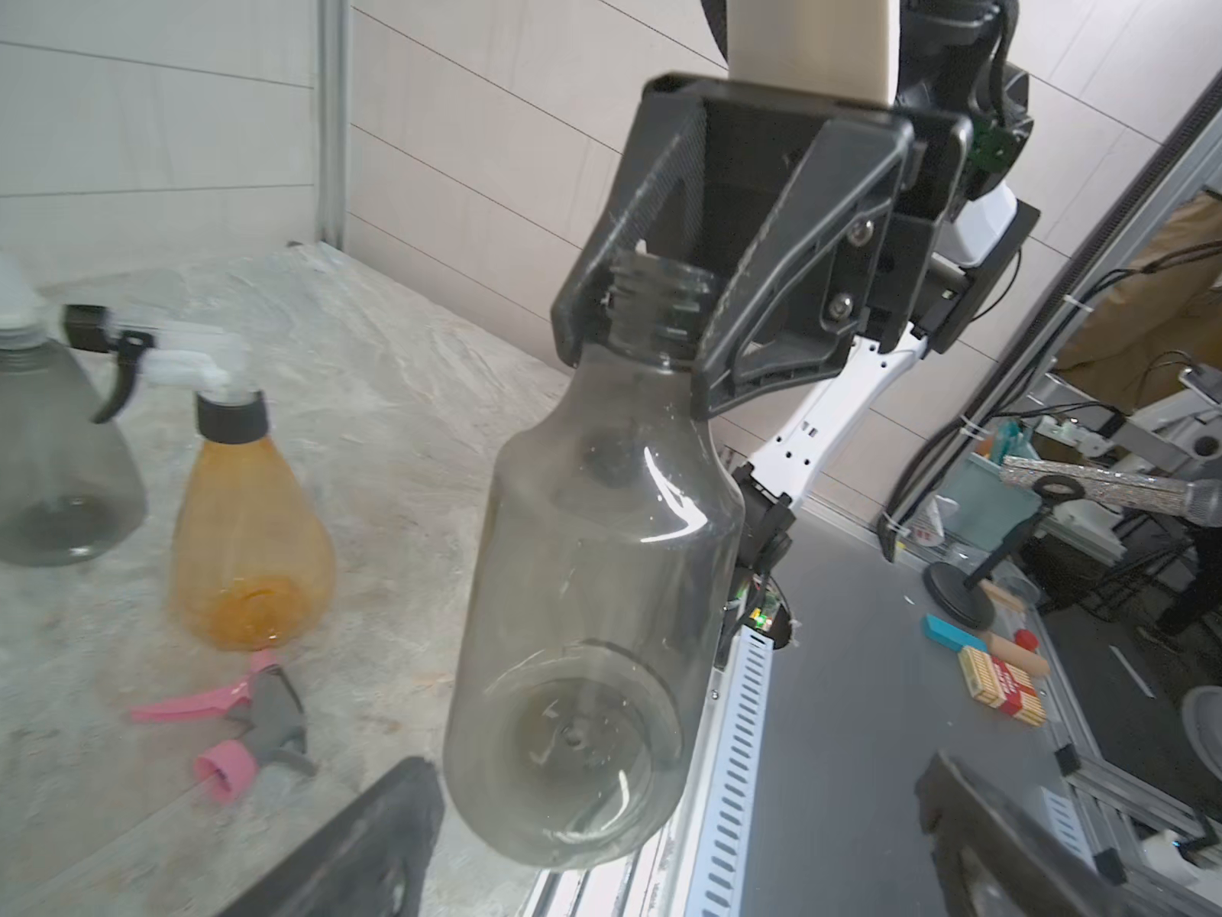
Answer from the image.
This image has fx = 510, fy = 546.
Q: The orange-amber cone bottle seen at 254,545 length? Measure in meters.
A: 0.16
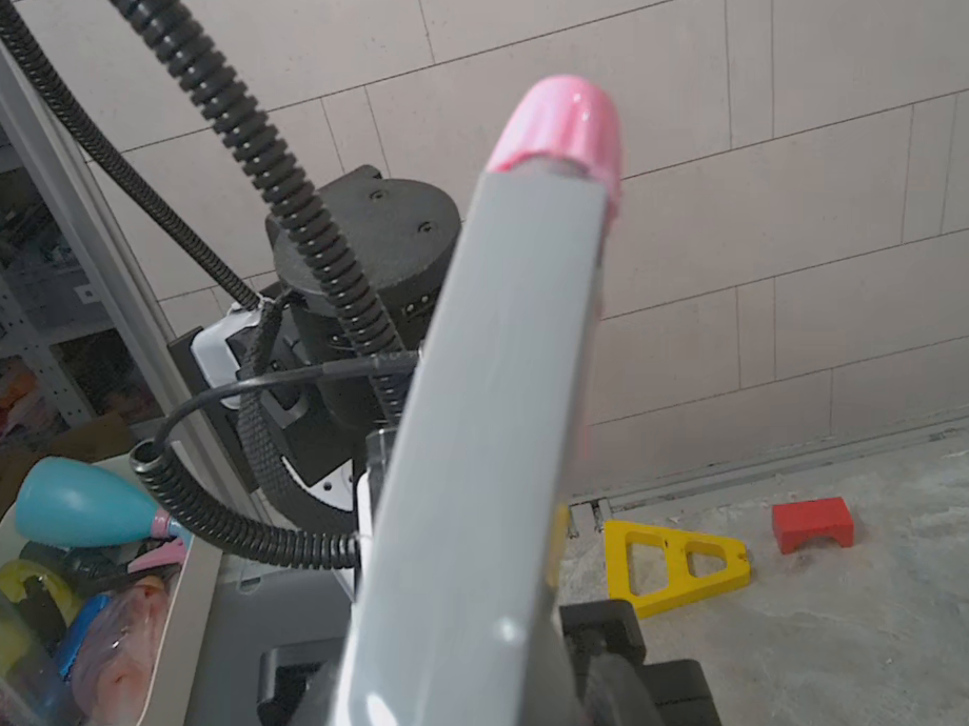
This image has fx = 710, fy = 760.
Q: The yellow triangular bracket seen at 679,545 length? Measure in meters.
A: 0.12
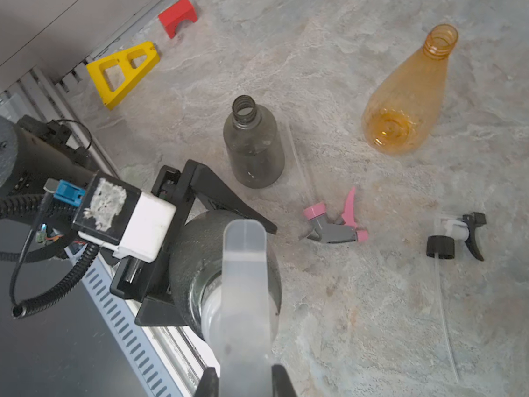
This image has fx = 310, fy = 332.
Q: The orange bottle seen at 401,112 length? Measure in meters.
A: 0.18
